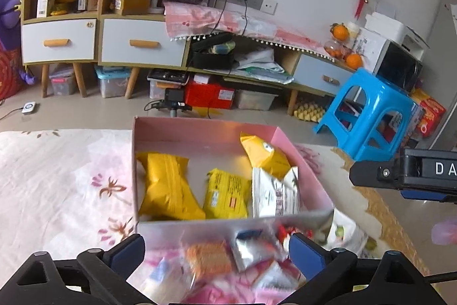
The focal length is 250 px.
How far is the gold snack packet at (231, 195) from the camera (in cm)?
32.1
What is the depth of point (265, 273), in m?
0.254
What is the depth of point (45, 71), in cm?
89.0
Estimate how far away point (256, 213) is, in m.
0.304
